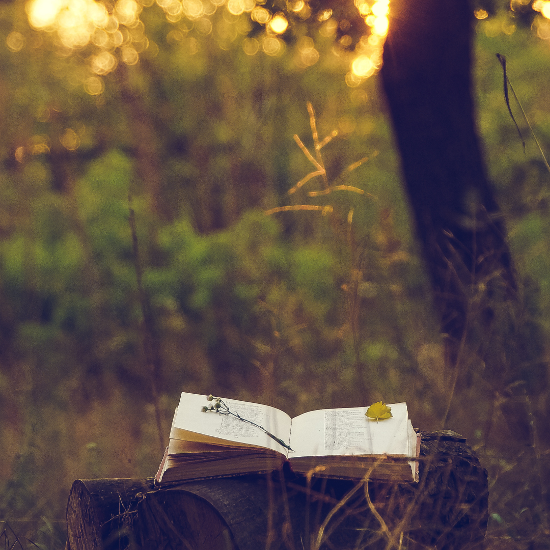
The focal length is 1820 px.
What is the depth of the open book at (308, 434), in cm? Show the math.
Edge pixels: (170, 437), (420, 439)
Physical span ≈ 26.3 cm
Span in pixels = √((420 − 170)² + (439 − 437)²) = 250 px
Depth = focal length × physical span / span in pixels = 1820 × 26.3 / 250 = 191.5 cm
